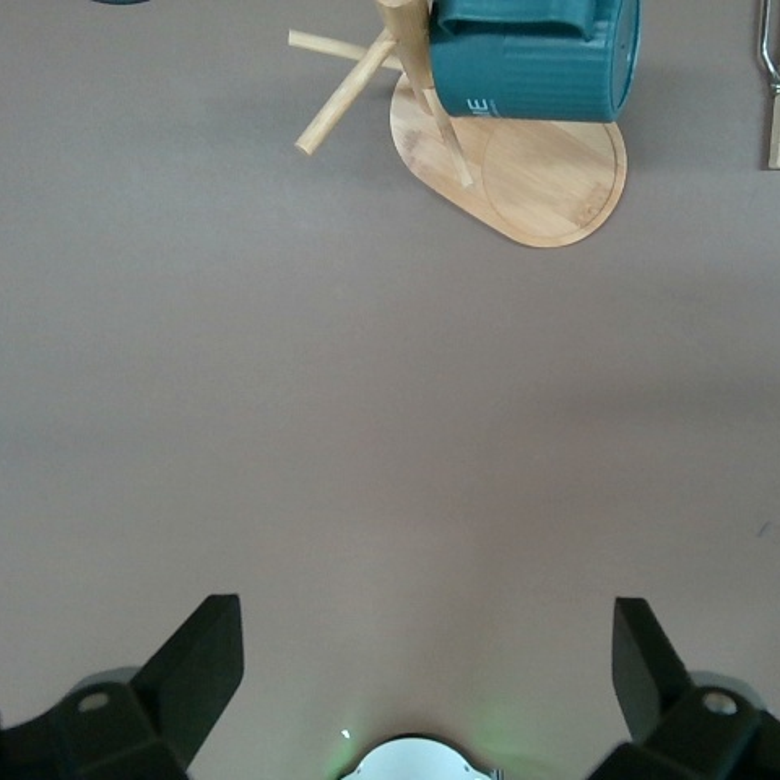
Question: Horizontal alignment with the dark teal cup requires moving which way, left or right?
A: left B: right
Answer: B: right

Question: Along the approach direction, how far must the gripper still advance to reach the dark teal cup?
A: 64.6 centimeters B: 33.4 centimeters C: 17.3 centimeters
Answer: C: 17.3 centimeters

